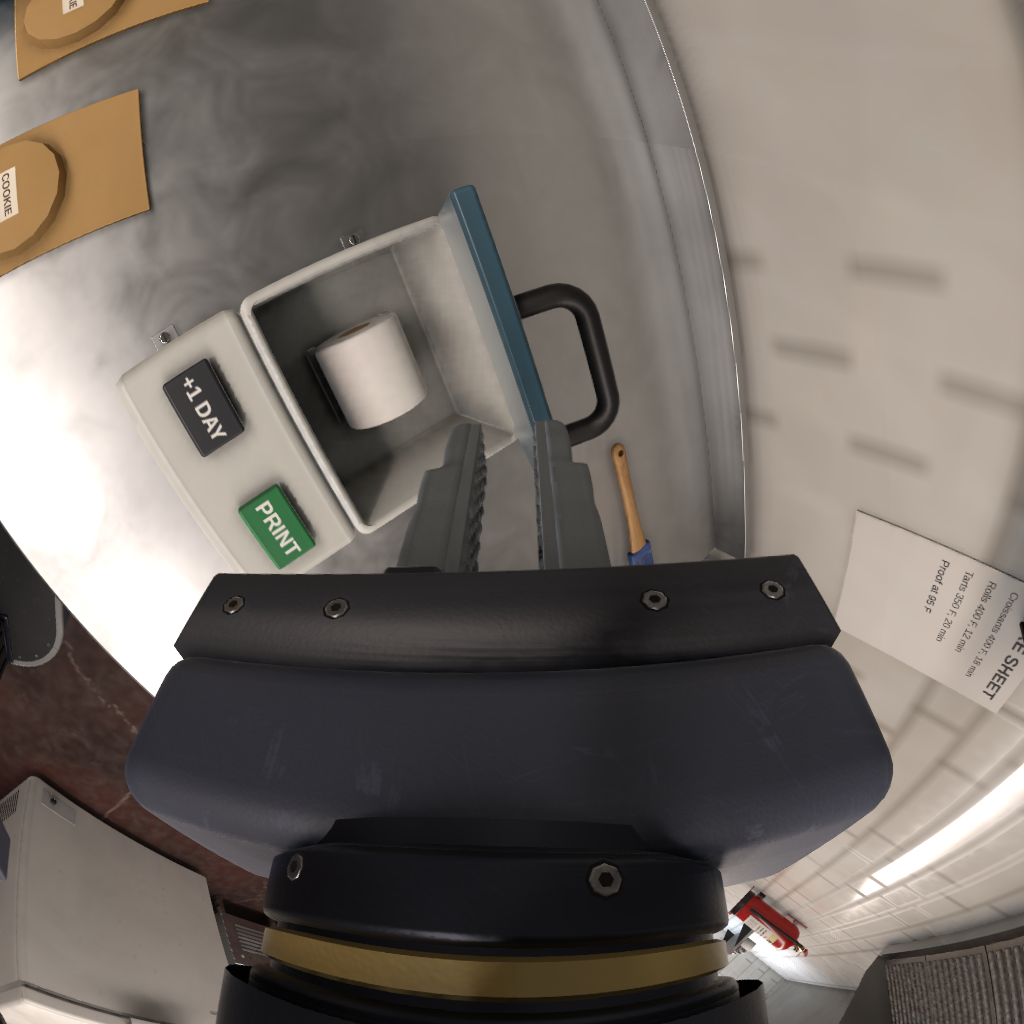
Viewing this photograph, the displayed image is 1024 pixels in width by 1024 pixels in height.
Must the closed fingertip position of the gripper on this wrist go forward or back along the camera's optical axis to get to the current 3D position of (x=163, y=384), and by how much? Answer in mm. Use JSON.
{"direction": "forward", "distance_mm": 32}

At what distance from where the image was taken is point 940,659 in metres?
0.434

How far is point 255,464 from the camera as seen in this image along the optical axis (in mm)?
237

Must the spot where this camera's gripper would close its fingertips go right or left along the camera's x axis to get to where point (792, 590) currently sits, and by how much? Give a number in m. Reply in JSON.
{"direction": "right", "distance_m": 0.047}

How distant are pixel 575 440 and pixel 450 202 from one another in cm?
10.8

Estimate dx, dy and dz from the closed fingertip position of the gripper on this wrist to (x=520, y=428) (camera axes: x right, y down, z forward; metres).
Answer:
(0.005, -0.023, 0.093)

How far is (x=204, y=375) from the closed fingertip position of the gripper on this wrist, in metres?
0.164

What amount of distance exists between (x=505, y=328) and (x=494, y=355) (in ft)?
0.255

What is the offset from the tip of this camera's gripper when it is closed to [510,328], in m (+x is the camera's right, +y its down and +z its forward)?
(0.000, -0.042, -0.003)

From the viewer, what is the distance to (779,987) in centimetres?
259.1

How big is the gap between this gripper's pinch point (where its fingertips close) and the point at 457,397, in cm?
22.8

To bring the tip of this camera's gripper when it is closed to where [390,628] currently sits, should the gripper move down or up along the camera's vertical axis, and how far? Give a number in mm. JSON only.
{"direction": "down", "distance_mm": 39}

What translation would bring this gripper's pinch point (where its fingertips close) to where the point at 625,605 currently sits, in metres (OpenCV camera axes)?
(0.018, 0.036, -0.092)

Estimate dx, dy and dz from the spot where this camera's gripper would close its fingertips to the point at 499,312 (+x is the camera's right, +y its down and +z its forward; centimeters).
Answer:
(-0.3, -4.7, -0.7)

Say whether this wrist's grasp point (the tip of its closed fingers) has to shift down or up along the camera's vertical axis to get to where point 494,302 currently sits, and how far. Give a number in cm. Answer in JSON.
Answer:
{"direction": "up", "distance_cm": 5.0}

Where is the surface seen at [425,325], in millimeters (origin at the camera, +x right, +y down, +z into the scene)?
(-66, -141, 343)

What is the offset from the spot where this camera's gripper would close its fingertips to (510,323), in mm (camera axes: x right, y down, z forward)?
(0, -44, -4)

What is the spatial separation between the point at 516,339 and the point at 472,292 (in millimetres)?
69

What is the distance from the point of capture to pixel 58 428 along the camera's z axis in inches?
8.70

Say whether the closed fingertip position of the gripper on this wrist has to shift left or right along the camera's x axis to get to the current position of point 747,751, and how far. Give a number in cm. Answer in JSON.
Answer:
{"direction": "right", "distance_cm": 2.9}
